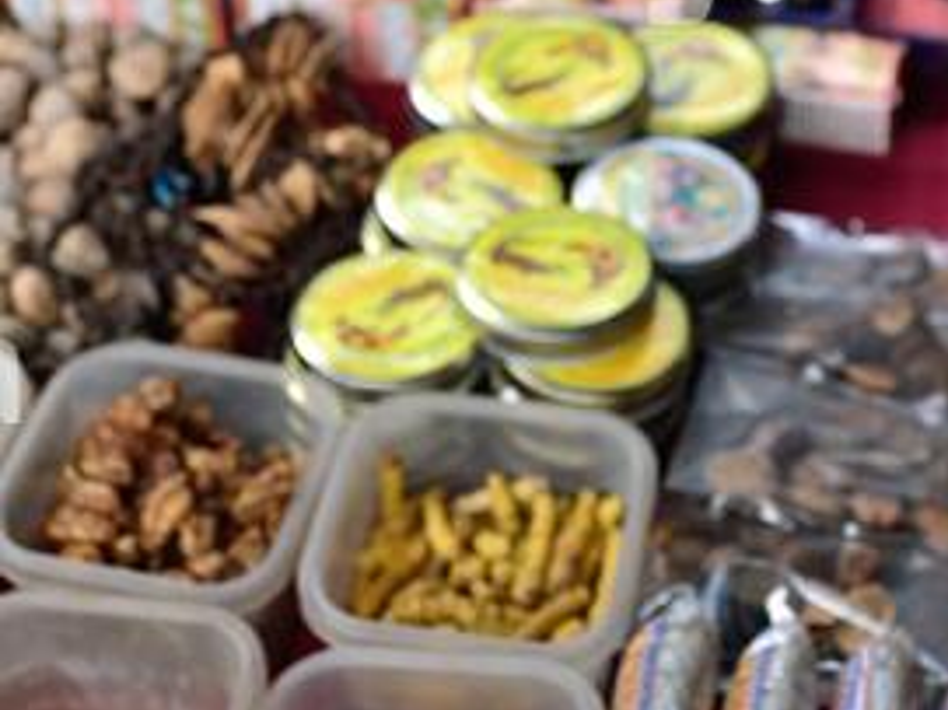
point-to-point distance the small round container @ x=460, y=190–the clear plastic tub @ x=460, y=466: 0.1 meters
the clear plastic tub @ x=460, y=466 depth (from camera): 1.1 meters
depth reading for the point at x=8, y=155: 1.2 meters
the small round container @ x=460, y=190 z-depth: 1.2 meters
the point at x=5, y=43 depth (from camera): 1.3 meters
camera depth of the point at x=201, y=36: 1.3 meters
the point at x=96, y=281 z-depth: 1.2 meters
